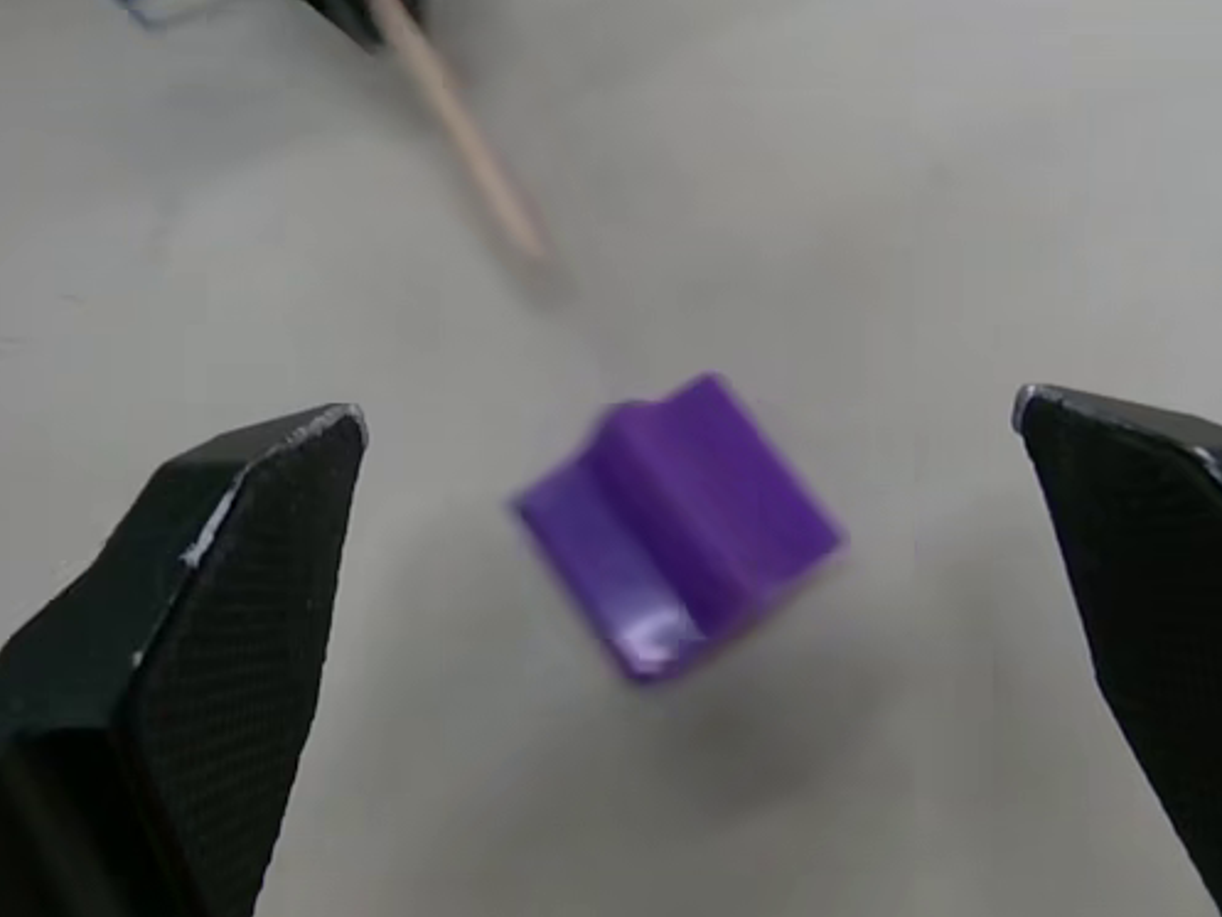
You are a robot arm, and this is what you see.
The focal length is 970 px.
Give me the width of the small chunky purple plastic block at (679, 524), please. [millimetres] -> 31 millimetres
